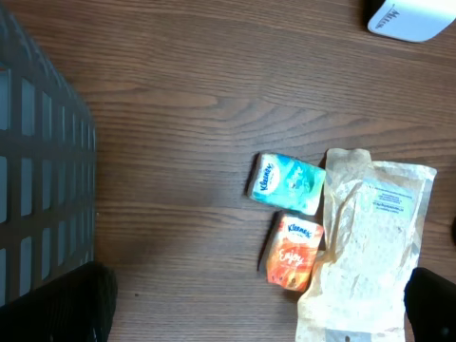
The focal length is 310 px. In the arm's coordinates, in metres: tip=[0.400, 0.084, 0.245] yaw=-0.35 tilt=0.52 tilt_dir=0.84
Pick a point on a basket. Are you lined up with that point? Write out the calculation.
Basket: pixel (9, 171)
Going straight down, the gripper lands at: (210, 206)
Error right in the image ≈ -0.094 m
Error up in the image ≈ 0.034 m
Image right, in the arm's axes = (cos(yaw), sin(yaw)) = (cos(-0.35), sin(-0.35)) = (0.939, -0.343)
Image up, in the arm's axes = (-sin(yaw), cos(yaw)) = (0.343, 0.939)
Move = error right × image right + error up × image up = -0.094 × (0.939, -0.343) + 0.034 × (0.343, 0.939) = (-0.077, 0.064) m
Target = tip + move = (0.400, 0.084) + (-0.077, 0.064) = (0.323, 0.148) m
Distance to move = √((-0.077)² + 0.064²) = 0.100 m
Lined up (within 0.02 m)? 0.100 ≥ 0.02, so no
